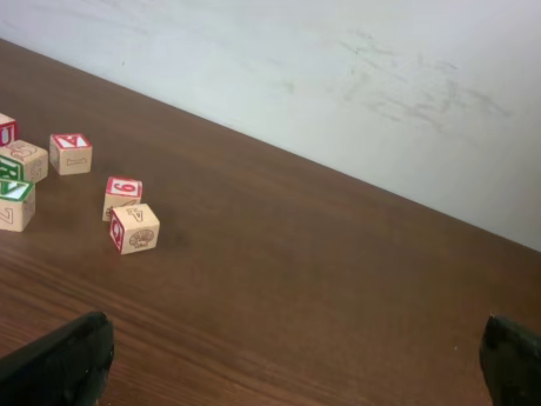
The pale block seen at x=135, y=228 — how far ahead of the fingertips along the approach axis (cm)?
20.5 centimeters ahead.
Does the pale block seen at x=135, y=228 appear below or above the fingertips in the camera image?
The pale block seen at x=135, y=228 appears above the fingertips in the camera image.
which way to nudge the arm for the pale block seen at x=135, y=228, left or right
Left, no doubt.
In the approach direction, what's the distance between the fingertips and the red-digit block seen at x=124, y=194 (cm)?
The red-digit block seen at x=124, y=194 is 24.2 centimeters ahead.
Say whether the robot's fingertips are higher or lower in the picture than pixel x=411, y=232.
The robot's fingertips are lower in the picture.
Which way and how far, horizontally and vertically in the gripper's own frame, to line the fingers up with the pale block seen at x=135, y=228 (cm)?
Move 13.5 centimeters left and 8.9 centimeters down.
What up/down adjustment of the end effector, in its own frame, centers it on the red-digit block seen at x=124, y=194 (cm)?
Move 7.5 centimeters down.
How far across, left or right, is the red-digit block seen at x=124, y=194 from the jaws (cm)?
From here, 15.8 centimeters left.
